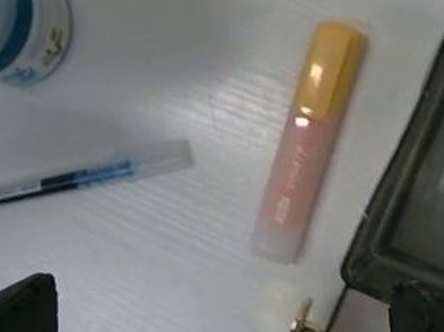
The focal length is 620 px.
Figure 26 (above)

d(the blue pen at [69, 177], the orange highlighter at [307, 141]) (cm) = 13.1
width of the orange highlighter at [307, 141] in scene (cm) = 2.7
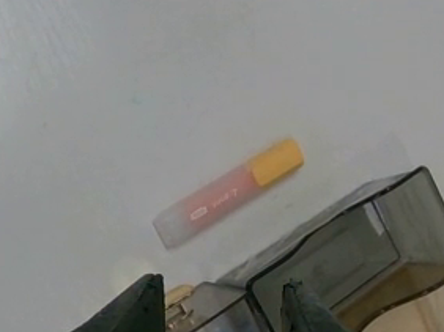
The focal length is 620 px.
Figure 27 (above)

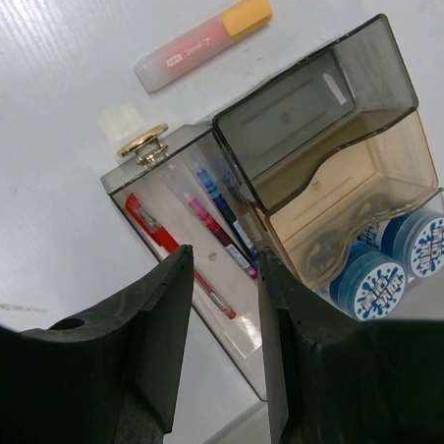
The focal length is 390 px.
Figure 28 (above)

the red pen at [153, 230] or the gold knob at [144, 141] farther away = red pen
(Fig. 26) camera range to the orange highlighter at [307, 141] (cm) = 29.3
